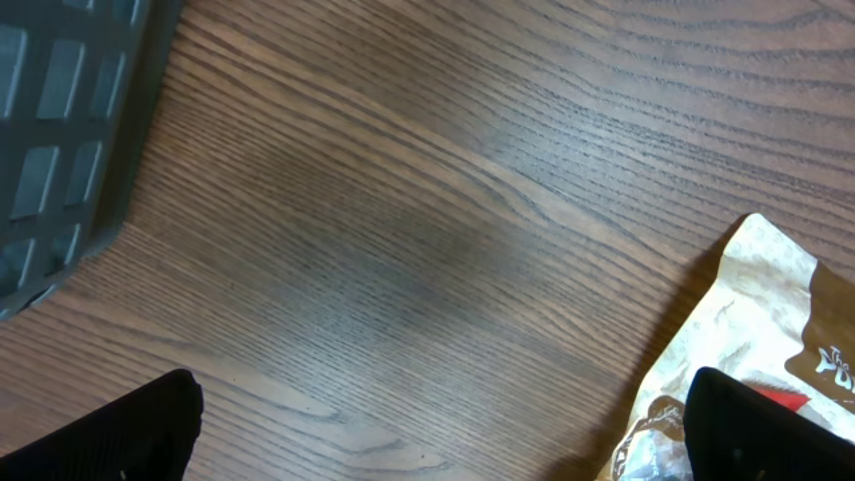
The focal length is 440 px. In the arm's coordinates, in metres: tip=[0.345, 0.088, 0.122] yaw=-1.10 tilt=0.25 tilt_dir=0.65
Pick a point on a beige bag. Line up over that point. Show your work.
Beige bag: pixel (767, 329)
Where the gripper would land: (439, 255)
Gap right in the image ≈ 0.151 m
Gap up in the image ≈ -0.024 m
Image right, in the arm's axes = (cos(yaw), sin(yaw)) = (cos(-1.10), sin(-1.10)) = (0.454, -0.891)
Image up, in the arm's axes = (-sin(yaw), cos(yaw)) = (0.891, 0.454)
Move = gap right × image right + gap up × image up = 0.151 × (0.454, -0.891) + (-0.024) × (0.891, 0.454) = (0.047, -0.145) m
New position = tip + move = (0.345, 0.088) + (0.047, -0.145) = (0.392, -0.057) m
Distance to move = √(0.047² + (-0.145)²) = 0.152 m
Already lined up (within 0.02 m)? 0.152 ≥ 0.02, so no
